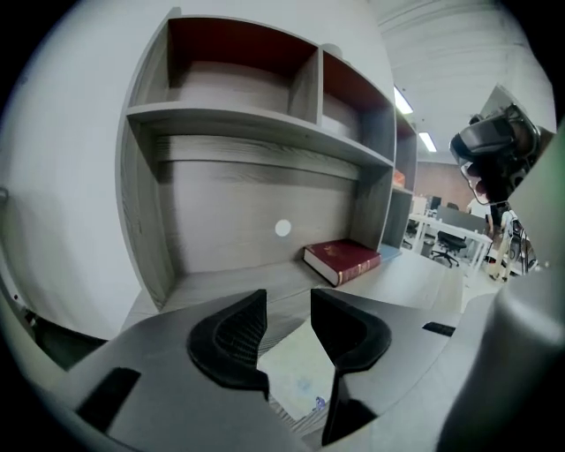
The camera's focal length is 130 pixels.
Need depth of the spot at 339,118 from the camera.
Around 35.2 cm.

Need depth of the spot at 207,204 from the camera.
Around 27.5 cm.

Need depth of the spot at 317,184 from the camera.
Around 38.5 cm.

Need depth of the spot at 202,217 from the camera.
Around 27.9 cm.

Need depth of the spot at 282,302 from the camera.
Around 25.2 cm.

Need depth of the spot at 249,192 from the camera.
Around 31.0 cm.

